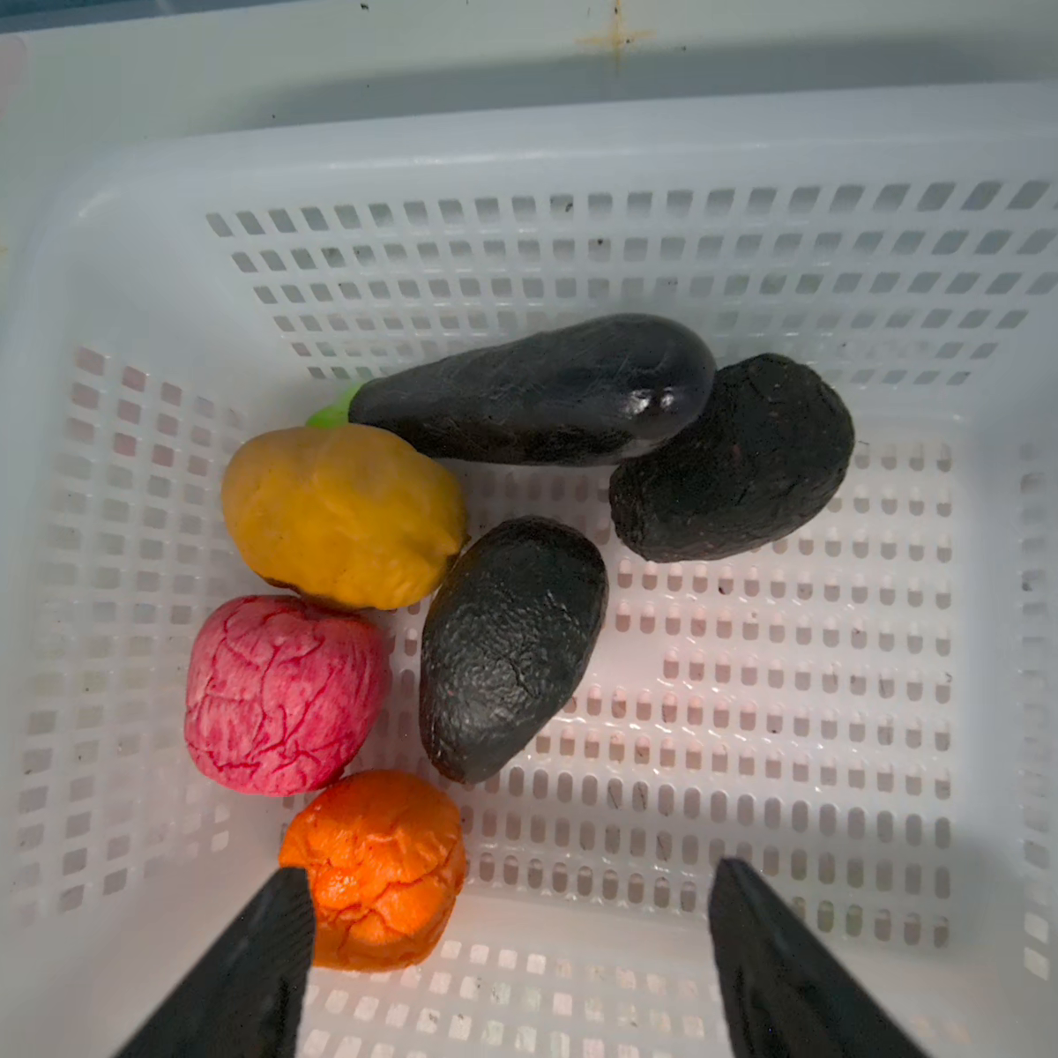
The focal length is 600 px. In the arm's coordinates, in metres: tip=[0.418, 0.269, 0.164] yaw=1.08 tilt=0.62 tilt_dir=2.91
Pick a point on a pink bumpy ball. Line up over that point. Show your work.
Pink bumpy ball: at (282, 692)
Going straight down, the gripper lands at: (564, 738)
Gap right in the image ≈ -0.083 m
Gap up in the image ≈ 0.022 m
Image right, in the arm's axes = (cos(yaw), sin(yaw)) = (cos(1.08), sin(1.08)) = (0.471, 0.882)
Image up, in the arm's axes = (-sin(yaw), cos(yaw)) = (-0.882, 0.471)
Move = gap right * image right + gap up * image up = -0.083 * (0.471, 0.882) + 0.022 * (-0.882, 0.471) = (-0.058, -0.063) m
Goal = tip + move = (0.418, 0.269) + (-0.058, -0.063) = (0.360, 0.206) m
Length of the move = sqrt((-0.058)^2 + (-0.063)^2) = 0.086 m
Lined up before moving (within 0.02 m)? 0.086 >= 0.02, so no
